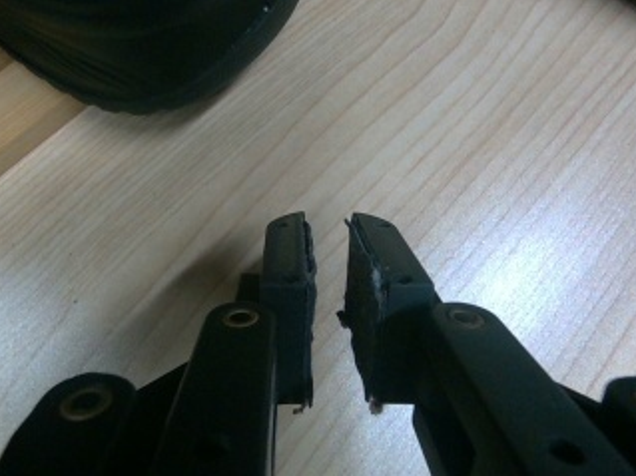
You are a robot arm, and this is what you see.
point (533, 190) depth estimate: 14.5 centimetres
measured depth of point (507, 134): 14.8 centimetres
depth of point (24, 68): 12.4 centimetres
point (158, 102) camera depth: 11.1 centimetres
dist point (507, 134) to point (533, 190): 2.0 centimetres
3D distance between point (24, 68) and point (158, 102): 5.1 centimetres
